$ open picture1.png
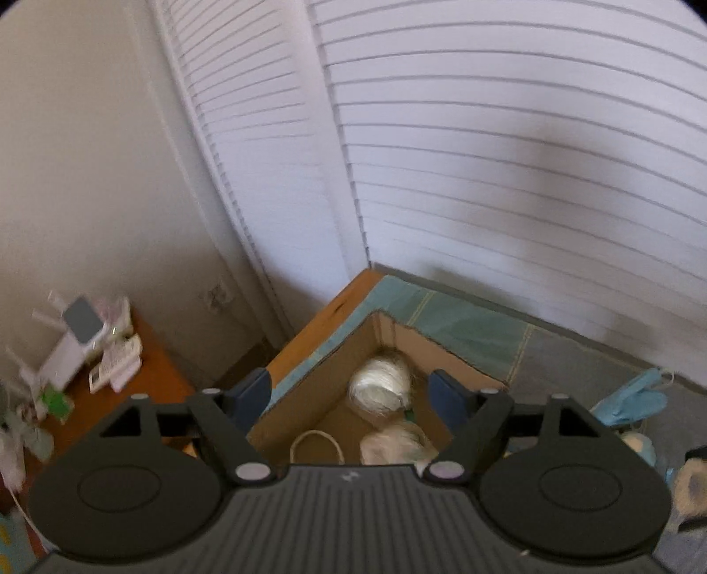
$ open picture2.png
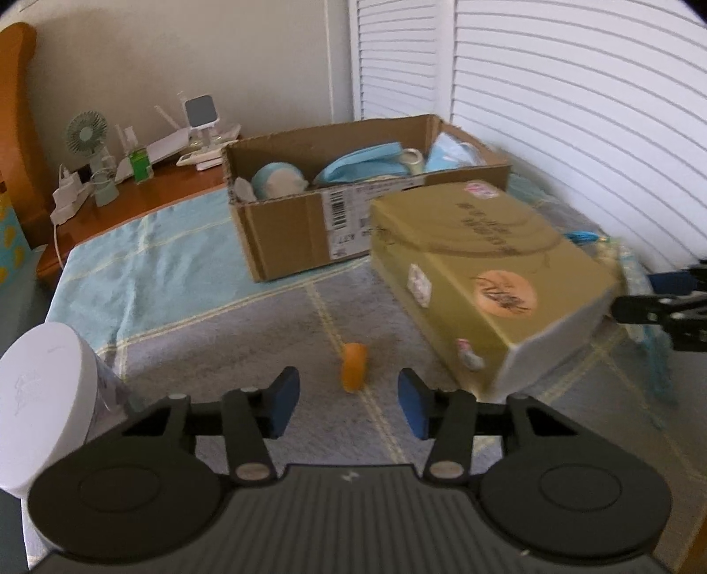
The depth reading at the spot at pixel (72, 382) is 10cm.
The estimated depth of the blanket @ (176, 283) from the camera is 25cm.
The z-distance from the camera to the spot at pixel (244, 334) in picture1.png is 98cm.
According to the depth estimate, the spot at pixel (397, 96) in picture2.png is 63cm from the camera.
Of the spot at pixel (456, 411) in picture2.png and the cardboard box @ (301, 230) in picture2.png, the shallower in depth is the spot at pixel (456, 411) in picture2.png.
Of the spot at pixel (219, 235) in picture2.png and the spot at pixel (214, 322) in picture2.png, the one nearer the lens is the spot at pixel (214, 322) in picture2.png.
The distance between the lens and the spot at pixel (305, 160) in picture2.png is 31cm.
